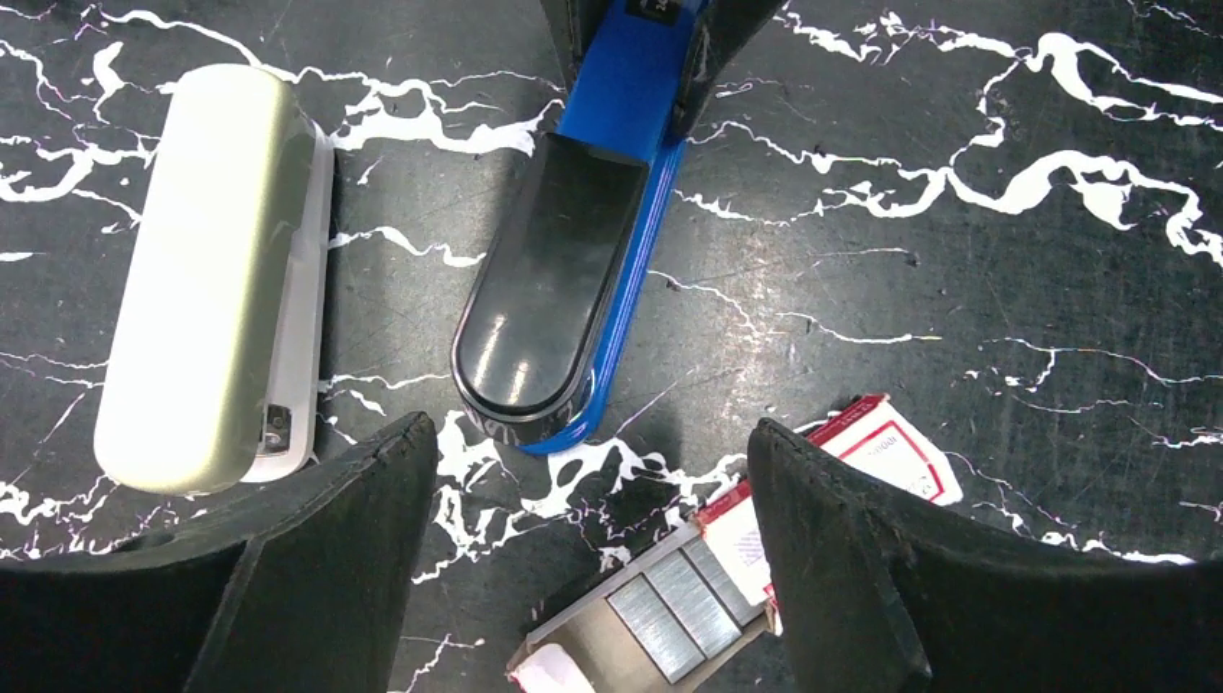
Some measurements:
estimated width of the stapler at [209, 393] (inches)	1.9
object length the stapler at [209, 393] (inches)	4.1
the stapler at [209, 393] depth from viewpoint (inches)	5.3
